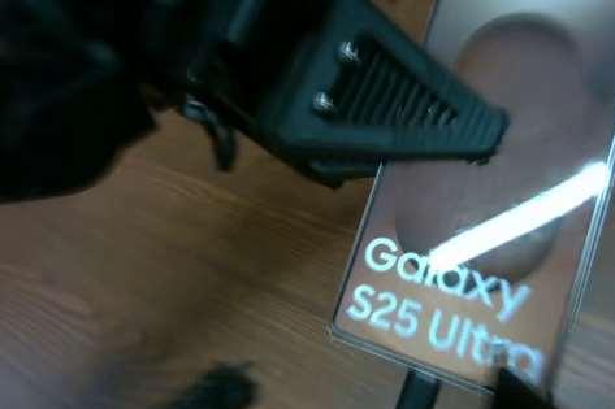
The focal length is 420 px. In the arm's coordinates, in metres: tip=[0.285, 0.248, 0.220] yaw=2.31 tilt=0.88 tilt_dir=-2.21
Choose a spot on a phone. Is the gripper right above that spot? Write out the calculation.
Phone: pixel (466, 281)
Going straight down, the gripper lands at: (407, 399)
Error right in the image: about 0.023 m
Error up in the image: about 0.036 m
Image right, in the arm's axes = (cos(yaw), sin(yaw)) = (cos(2.31), sin(2.31)) = (-0.674, 0.739)
Image up, in the arm's axes = (-sin(yaw), cos(yaw)) = (-0.739, -0.674)
Move = error right * image right + error up * image up = 0.023 * (-0.674, 0.739) + 0.036 * (-0.739, -0.674) = (-0.042, -0.007) m
Target = tip + move = (0.285, 0.248) + (-0.042, -0.007) = (0.243, 0.241) m
Length of the move = sqrt((-0.042)^2 + (-0.007)^2) = 0.043 m
Lined up (within 0.02 m)? 0.043 >= 0.02, so no
